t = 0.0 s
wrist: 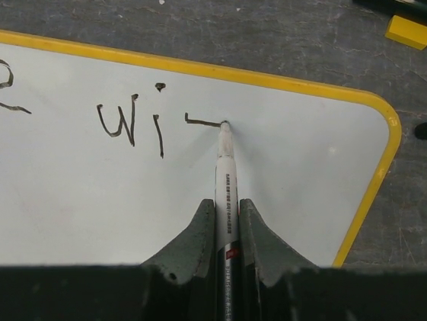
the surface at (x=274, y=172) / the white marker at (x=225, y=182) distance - 63 mm
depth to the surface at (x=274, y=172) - 195 mm
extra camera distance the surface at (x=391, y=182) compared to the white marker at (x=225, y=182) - 227 mm
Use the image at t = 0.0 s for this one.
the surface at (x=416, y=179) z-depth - 367 mm
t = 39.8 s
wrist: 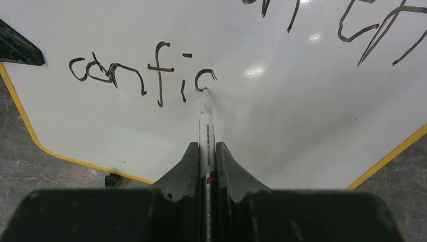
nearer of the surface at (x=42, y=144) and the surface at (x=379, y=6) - The surface at (x=379, y=6)
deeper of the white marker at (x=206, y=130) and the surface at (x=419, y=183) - The surface at (x=419, y=183)
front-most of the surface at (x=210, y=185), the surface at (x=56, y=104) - The surface at (x=210, y=185)
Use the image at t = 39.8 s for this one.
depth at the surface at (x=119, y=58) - 172 mm
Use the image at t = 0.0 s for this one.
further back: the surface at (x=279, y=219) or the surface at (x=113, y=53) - The surface at (x=279, y=219)
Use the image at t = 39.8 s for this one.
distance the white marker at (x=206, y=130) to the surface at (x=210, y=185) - 61 mm
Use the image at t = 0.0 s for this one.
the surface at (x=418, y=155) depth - 373 mm
